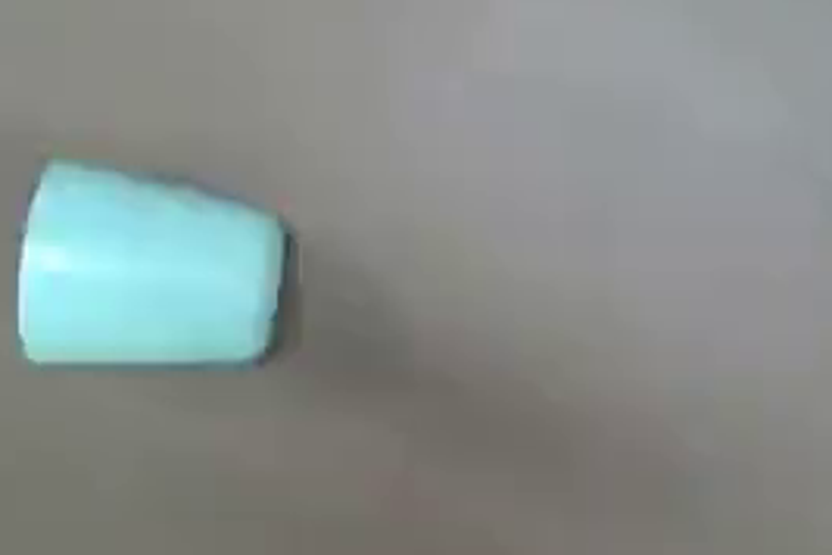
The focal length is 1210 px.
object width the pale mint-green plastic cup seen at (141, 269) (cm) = 9.0
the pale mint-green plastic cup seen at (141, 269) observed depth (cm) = 42.6
